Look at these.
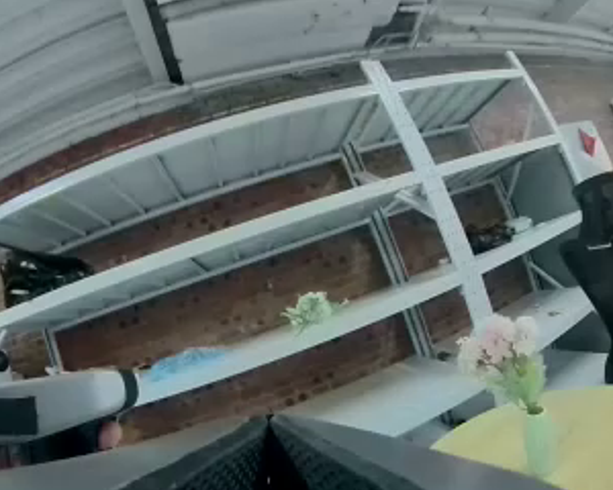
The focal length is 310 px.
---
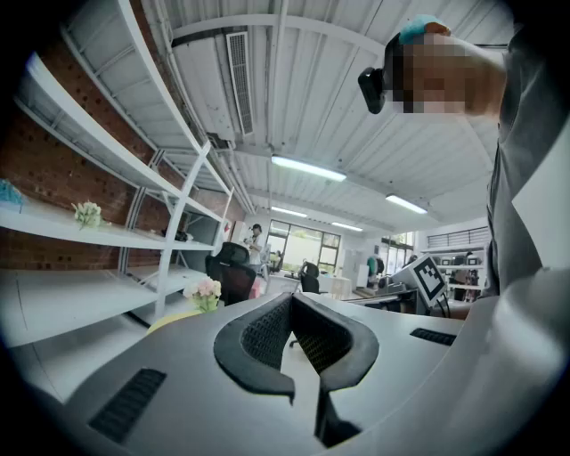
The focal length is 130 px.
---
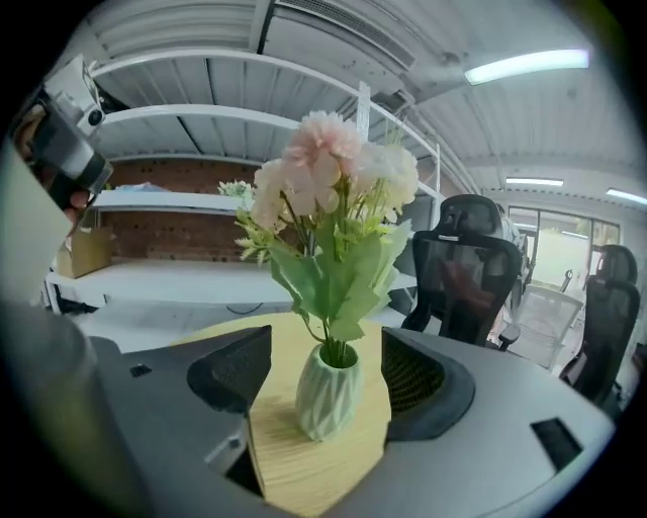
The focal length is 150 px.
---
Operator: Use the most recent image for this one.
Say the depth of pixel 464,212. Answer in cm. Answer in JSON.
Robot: {"answer_cm": 47}
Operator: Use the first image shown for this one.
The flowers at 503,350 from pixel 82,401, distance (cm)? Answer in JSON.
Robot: {"answer_cm": 56}
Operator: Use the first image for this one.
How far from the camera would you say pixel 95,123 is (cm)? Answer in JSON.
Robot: {"answer_cm": 158}
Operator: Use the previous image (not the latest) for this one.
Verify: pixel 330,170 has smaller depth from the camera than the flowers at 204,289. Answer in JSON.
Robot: {"answer": false}
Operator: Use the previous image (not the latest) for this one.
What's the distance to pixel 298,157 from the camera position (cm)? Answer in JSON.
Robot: {"answer_cm": 229}
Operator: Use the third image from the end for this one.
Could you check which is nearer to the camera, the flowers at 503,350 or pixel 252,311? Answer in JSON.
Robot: {"answer": "flowers at 503,350"}
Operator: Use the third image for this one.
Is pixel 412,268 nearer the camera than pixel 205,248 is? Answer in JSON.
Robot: {"answer": false}
